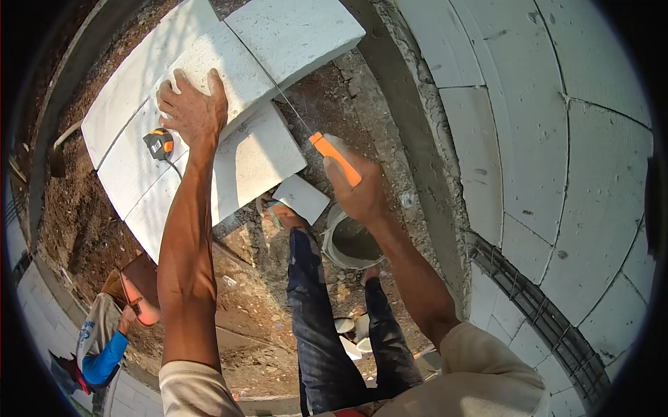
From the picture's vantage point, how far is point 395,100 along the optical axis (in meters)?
0.733

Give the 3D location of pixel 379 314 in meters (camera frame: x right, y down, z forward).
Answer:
(0.184, 0.449, 0.809)

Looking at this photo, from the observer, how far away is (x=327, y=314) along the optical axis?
58.8 centimetres

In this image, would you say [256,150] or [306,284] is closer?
[256,150]

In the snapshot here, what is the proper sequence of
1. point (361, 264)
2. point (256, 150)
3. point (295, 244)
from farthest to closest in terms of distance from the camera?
point (361, 264)
point (295, 244)
point (256, 150)

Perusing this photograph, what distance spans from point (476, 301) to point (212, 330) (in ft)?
4.019

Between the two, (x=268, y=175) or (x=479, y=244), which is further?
(x=479, y=244)

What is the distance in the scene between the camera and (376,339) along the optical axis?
0.734m

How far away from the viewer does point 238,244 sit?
0.940 metres

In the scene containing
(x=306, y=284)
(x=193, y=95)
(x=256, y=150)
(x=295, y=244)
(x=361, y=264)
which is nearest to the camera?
(x=193, y=95)

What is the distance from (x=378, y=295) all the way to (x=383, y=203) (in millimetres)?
669

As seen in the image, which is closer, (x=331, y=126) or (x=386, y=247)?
(x=386, y=247)

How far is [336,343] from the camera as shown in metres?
0.518

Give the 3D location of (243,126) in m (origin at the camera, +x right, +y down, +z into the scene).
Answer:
(-0.202, -0.179, 0.418)

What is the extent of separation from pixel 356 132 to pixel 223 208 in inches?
24.64

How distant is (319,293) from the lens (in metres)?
0.637

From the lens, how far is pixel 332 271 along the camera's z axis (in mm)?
1066

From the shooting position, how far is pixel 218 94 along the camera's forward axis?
0.281 m

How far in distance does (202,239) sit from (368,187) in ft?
0.784

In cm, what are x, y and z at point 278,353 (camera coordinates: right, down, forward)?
(-52.9, 137.1, 162.0)

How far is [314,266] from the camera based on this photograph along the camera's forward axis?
2.355 feet

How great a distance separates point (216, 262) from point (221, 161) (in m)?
0.792

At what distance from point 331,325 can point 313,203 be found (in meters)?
0.454
